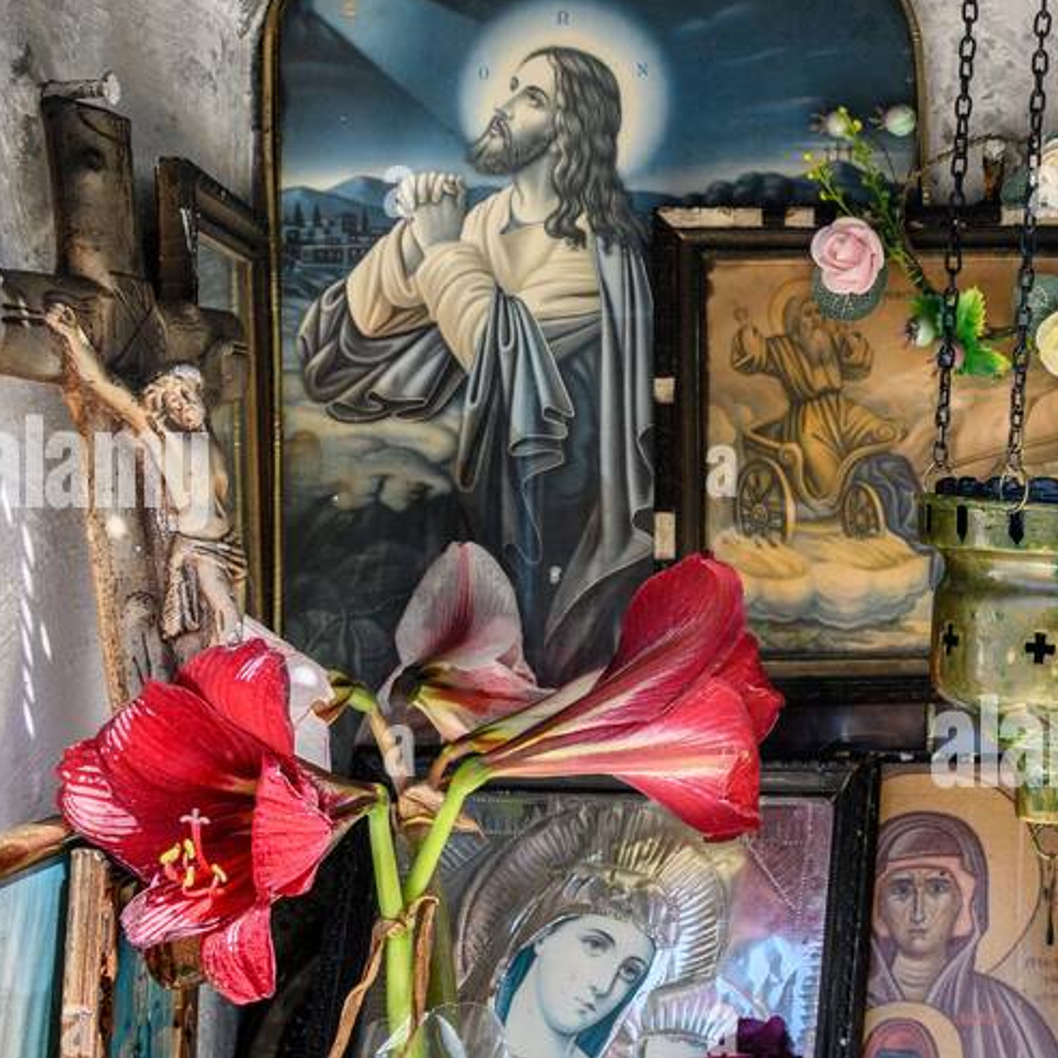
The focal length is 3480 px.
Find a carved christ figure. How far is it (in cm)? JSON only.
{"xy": [170, 499], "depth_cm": 121.1}
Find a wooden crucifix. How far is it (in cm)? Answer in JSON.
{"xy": [117, 394], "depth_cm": 116.6}
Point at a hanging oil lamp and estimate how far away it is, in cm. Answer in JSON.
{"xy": [1050, 542], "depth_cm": 110.7}
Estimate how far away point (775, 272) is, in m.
1.33
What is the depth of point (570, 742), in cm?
117.9
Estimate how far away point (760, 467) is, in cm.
133.6
